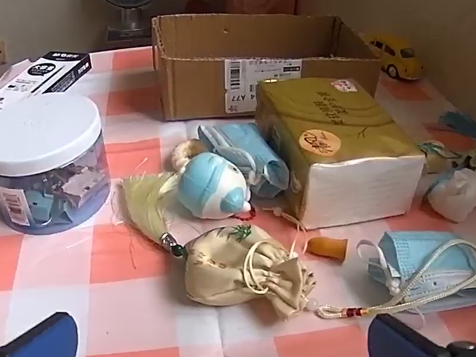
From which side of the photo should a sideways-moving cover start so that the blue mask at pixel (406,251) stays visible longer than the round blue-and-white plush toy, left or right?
Left.
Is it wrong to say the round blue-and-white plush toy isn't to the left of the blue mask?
Yes.
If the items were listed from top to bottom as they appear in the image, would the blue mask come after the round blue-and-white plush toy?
Yes.
